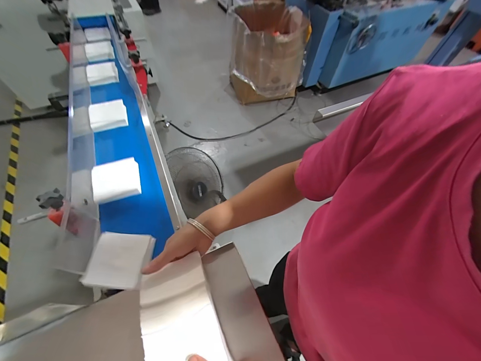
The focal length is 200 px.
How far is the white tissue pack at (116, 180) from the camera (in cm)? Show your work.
Edges: (92, 186), (139, 174)
Real span ~ 12.8 cm
Apparent span = sqrt((139 - 92)**2 + (186 - 174)**2) = 49 px
Depth = focal length * real span / apparent span = 200 * 12.8 / 49 = 52.2 cm
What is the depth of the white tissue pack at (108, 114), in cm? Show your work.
Edges: (89, 119), (127, 112)
Real span ~ 12.7 cm
Apparent span = sqrt((127 - 89)**2 + (119 - 112)**2) = 39 px
Depth = focal length * real span / apparent span = 200 * 12.7 / 39 = 65.1 cm
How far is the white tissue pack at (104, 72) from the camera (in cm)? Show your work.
Edges: (86, 76), (117, 71)
Real span ~ 12.4 cm
Apparent span = sqrt((117 - 86)**2 + (76 - 71)**2) = 31 px
Depth = focal length * real span / apparent span = 200 * 12.4 / 31 = 80.0 cm
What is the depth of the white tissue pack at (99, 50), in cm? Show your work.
Edges: (85, 53), (113, 49)
Real span ~ 12.4 cm
Apparent span = sqrt((113 - 85)**2 + (53 - 49)**2) = 28 px
Depth = focal length * real span / apparent span = 200 * 12.4 / 28 = 88.6 cm
